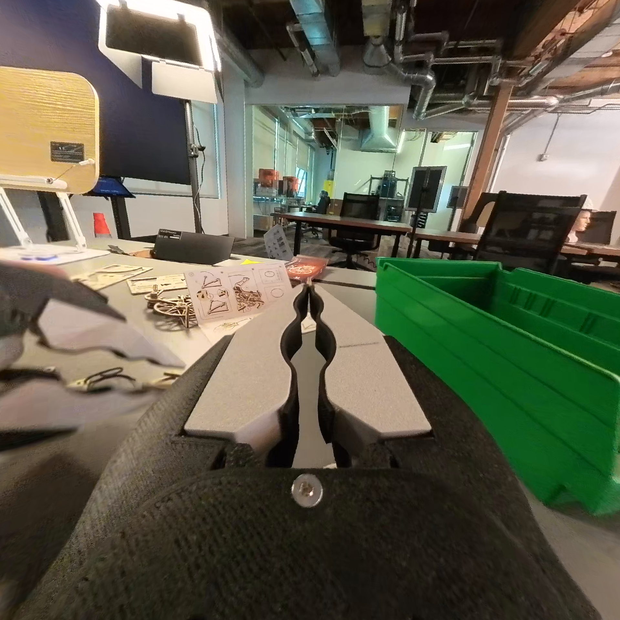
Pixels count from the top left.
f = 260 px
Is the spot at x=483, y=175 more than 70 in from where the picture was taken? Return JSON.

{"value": true}

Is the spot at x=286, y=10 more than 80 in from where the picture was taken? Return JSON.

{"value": true}

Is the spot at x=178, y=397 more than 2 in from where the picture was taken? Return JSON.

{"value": true}

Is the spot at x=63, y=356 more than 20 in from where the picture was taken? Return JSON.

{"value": false}

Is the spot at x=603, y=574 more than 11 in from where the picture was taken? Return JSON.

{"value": false}

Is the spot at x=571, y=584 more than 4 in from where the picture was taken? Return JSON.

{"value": false}

